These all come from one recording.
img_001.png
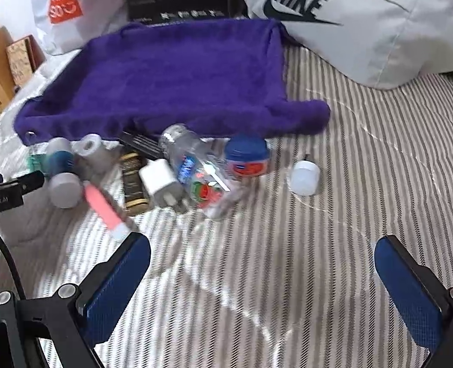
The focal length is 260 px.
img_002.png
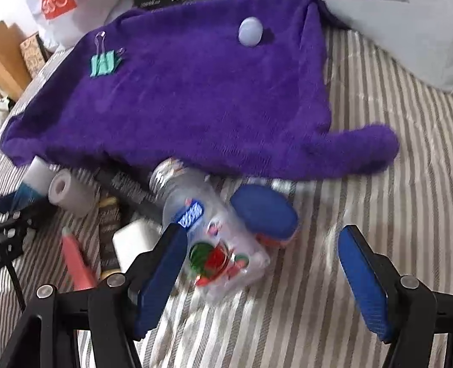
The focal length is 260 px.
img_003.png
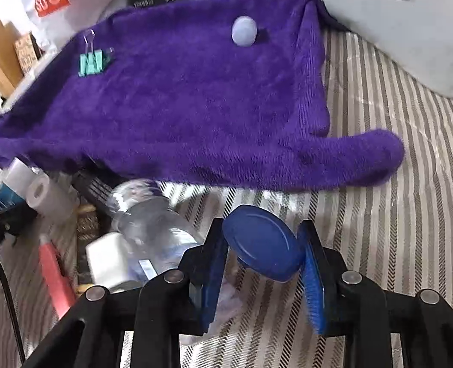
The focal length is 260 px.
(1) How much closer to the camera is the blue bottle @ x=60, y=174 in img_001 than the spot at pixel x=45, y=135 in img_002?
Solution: 4 centimetres
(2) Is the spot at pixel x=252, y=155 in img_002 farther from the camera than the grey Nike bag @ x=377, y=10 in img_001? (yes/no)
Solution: no
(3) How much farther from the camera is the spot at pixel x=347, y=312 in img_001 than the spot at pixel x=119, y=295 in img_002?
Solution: 9 centimetres
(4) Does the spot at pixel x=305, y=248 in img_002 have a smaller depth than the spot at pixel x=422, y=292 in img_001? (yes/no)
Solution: no
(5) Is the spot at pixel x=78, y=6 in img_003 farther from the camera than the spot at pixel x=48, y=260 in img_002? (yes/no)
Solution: yes
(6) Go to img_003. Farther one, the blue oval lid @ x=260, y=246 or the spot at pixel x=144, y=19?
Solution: the spot at pixel x=144, y=19
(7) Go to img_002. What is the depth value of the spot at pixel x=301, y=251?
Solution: about 14 centimetres
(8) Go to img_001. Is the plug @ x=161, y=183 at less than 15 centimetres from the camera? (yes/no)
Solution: no
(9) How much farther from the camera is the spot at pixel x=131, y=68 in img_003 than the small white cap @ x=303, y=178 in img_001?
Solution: 5 centimetres
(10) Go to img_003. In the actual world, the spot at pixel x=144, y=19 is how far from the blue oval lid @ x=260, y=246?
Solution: about 30 centimetres
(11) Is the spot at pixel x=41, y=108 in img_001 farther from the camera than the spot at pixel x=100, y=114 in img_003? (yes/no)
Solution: yes
